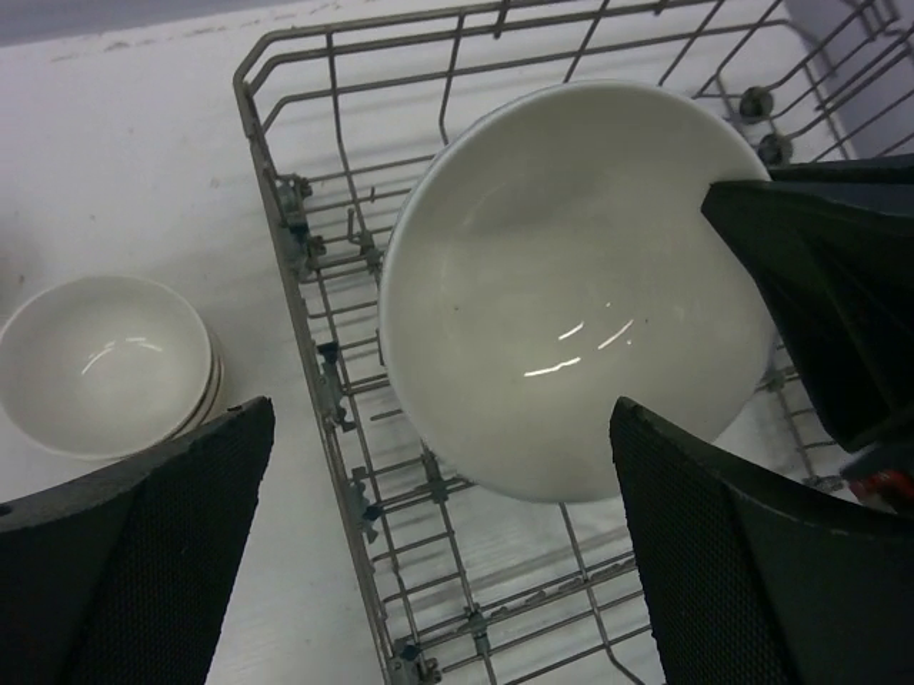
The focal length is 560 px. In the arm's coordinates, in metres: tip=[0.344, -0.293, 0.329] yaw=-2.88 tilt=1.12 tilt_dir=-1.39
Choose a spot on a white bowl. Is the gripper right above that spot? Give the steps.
White bowl: at (560, 278)
Spot straight below the gripper: (430, 443)
Gap right in the image ≈ 0.045 m
Gap up in the image ≈ 0.057 m
Image right, in the arm's axes = (cos(yaw), sin(yaw)) = (cos(-2.88), sin(-2.88)) = (-0.966, -0.259)
Image up, in the arm's axes = (-sin(yaw), cos(yaw)) = (0.259, -0.966)
Move = gap right * image right + gap up * image up = 0.045 * (-0.966, -0.259) + 0.057 * (0.259, -0.966) = (-0.029, -0.067) m
Goal = tip + move = (0.344, -0.293) + (-0.029, -0.067) = (0.315, -0.360) m
Length of the move = sqrt((-0.029)^2 + (-0.067)^2) = 0.073 m
Lined up (within 0.02 m)? 0.073 >= 0.02, so no
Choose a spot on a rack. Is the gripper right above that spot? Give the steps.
Rack: at (487, 588)
Spot straight below the gripper: (430, 443)
Gap right in the image ≈ 0.082 m
Gap up in the image ≈ -0.082 m
Image right, in the arm's axes = (cos(yaw), sin(yaw)) = (cos(-2.88), sin(-2.88)) = (-0.966, -0.259)
Image up, in the arm's axes = (-sin(yaw), cos(yaw)) = (0.259, -0.966)
Move = gap right * image right + gap up * image up = 0.082 * (-0.966, -0.259) + (-0.082) * (0.259, -0.966) = (-0.100, 0.058) m
Goal = tip + move = (0.344, -0.293) + (-0.100, 0.058) = (0.244, -0.235) m
Length of the move = sqrt((-0.100)^2 + 0.058^2) = 0.116 m
Lined up (within 0.02 m)? 0.116 >= 0.02, so no
